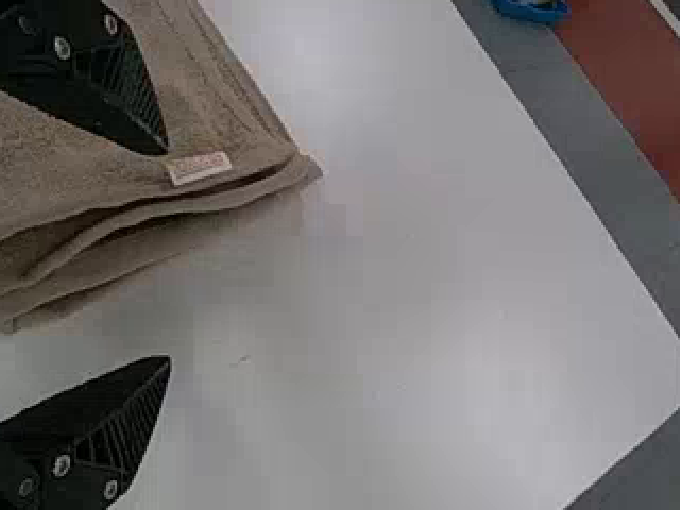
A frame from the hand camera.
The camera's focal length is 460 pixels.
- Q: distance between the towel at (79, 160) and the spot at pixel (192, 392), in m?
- 0.122 m
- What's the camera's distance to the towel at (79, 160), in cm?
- 22.0 cm
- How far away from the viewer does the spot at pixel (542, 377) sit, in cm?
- 26.7 cm
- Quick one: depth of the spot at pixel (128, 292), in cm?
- 21.7 cm
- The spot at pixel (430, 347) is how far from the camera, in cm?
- 25.3 cm
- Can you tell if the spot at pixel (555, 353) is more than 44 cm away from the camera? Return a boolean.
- False
